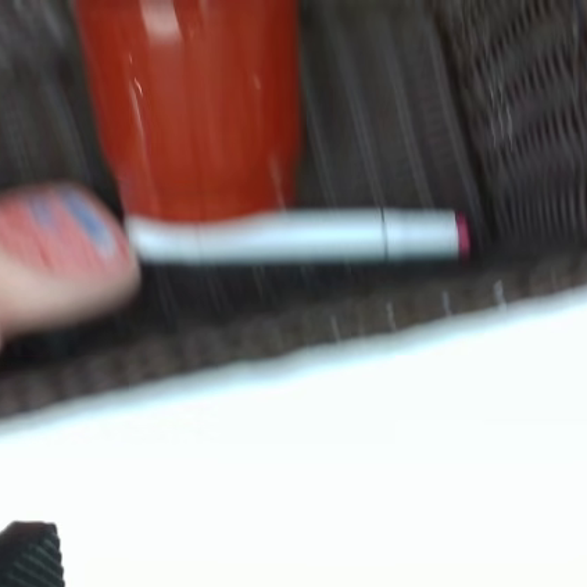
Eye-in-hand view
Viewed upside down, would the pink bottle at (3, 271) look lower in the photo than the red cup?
No

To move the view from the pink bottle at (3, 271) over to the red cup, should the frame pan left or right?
Right

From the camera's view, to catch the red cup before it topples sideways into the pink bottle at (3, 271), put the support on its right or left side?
Left

